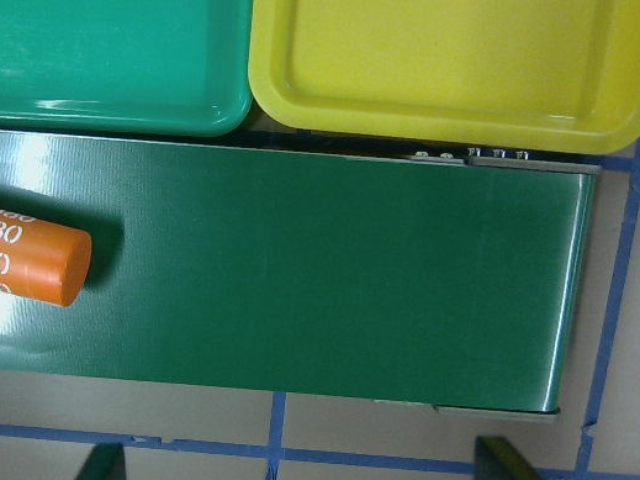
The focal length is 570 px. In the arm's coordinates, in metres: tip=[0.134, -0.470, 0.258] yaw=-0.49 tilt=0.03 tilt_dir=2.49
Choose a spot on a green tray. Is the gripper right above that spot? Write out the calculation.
Green tray: pixel (96, 40)
Going straight down, the gripper lands at: (283, 305)
Error right in the image ≈ -0.124 m
Error up in the image ≈ 0.177 m
Image right, in the arm's axes = (cos(yaw), sin(yaw)) = (cos(-0.49), sin(-0.49)) = (0.882, -0.471)
Image up, in the arm's axes = (-sin(yaw), cos(yaw)) = (0.471, 0.882)
Move = error right * image right + error up * image up = -0.124 * (0.882, -0.471) + 0.177 * (0.471, 0.882) = (-0.026, 0.215) m
Target = tip + move = (0.134, -0.470) + (-0.026, 0.215) = (0.108, -0.255) m
Length of the move = sqrt((-0.026)^2 + 0.215^2) = 0.217 m
Lined up (within 0.02 m)? 0.217 >= 0.02, so no
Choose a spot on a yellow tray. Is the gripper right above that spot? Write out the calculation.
Yellow tray: pixel (493, 48)
Going straight down, the gripper lands at: (283, 305)
Error right in the image ≈ 0.148 m
Error up in the image ≈ 0.163 m
Image right, in the arm's axes = (cos(yaw), sin(yaw)) = (cos(-0.49), sin(-0.49)) = (0.882, -0.471)
Image up, in the arm's axes = (-sin(yaw), cos(yaw)) = (0.471, 0.882)
Move = error right * image right + error up * image up = 0.148 * (0.882, -0.471) + 0.163 * (0.471, 0.882) = (0.207, 0.074) m
Target = tip + move = (0.134, -0.470) + (0.207, 0.074) = (0.341, -0.396) m
Length of the move = sqrt(0.207^2 + 0.074^2) = 0.220 m
Lined up (within 0.02 m)? 0.220 >= 0.02, so no
